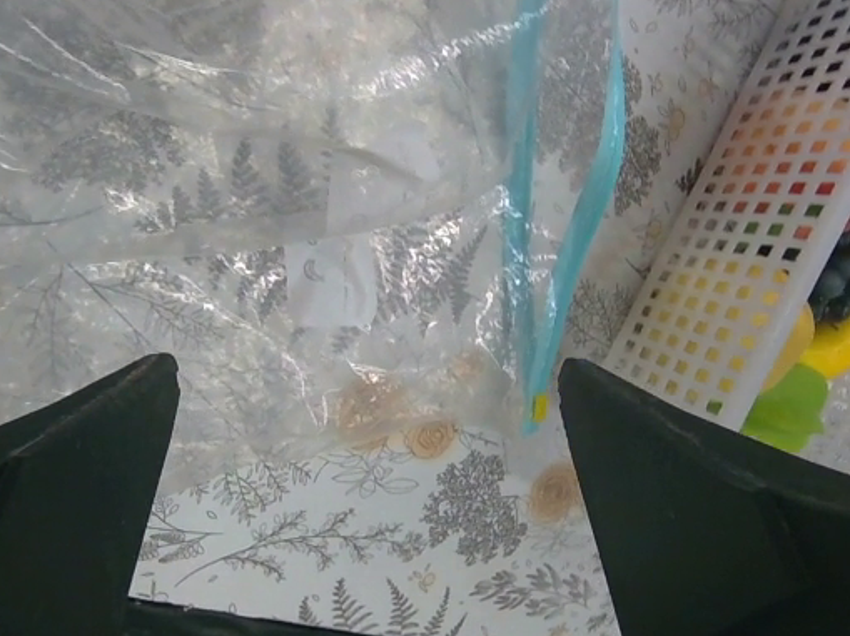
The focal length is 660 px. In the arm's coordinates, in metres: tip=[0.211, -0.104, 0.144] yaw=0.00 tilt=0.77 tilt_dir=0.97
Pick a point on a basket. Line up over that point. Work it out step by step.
Basket: pixel (822, 104)
Where the gripper would land: (214, 263)
Gap right in the image: about 0.263 m
Gap up in the image: about 0.063 m
Image right, in the arm's axes = (cos(yaw), sin(yaw)) = (cos(0.00), sin(0.00)) = (1.000, 0.000)
Image up, in the arm's axes = (-sin(yaw), cos(yaw)) = (0.000, 1.000)
Move = gap right * image right + gap up * image up = 0.263 * (1.000, 0.000) + 0.063 * (0.000, 1.000) = (0.263, 0.063) m
Target = tip + move = (0.211, -0.104) + (0.263, 0.063) = (0.474, -0.041) m
Length of the move = sqrt(0.263^2 + 0.063^2) = 0.270 m
Lined up before moving (within 0.02 m)? 0.270 >= 0.02, so no
